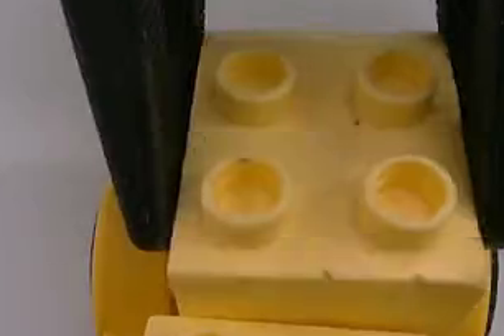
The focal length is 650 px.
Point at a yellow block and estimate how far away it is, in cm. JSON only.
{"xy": [325, 213], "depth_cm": 7.1}
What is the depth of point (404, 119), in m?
0.08
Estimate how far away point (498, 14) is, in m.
0.06
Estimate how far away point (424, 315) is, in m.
0.07
